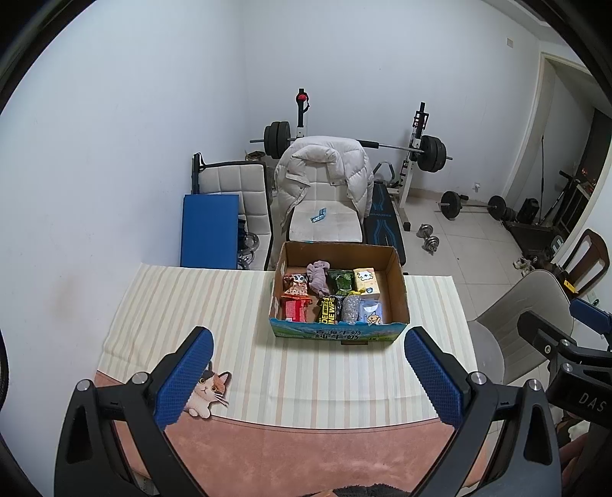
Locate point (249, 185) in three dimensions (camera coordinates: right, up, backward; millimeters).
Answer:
(-291, 368, -1113)

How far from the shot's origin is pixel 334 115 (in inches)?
68.87

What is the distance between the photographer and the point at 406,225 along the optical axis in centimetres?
191.1

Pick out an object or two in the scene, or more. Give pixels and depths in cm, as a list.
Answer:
- pink mat (306, 447): 39.6 cm
- crumpled purple-grey cloth (319, 273): 66.3 cm
- pale tissue pack (366, 281): 63.9 cm
- cardboard box (339, 335): 54.7 cm
- striped tablecloth (214, 306): 64.5 cm

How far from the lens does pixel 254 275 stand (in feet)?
2.381

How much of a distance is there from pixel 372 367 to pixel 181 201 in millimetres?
1055

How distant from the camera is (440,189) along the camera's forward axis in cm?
217.3

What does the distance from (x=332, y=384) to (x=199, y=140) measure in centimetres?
126.8

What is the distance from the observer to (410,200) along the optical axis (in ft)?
7.268

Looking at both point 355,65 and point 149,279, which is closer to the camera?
point 149,279

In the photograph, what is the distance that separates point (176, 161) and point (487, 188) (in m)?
2.939

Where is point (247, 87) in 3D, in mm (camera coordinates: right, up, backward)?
(-514, 1465, -1557)

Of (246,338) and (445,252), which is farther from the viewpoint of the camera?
(445,252)

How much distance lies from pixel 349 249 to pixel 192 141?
3.173 feet

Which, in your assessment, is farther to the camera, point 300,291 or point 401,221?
point 401,221

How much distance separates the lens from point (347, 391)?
1.607 feet

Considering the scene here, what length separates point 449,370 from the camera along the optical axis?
0.072 m

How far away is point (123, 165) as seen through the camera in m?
0.565
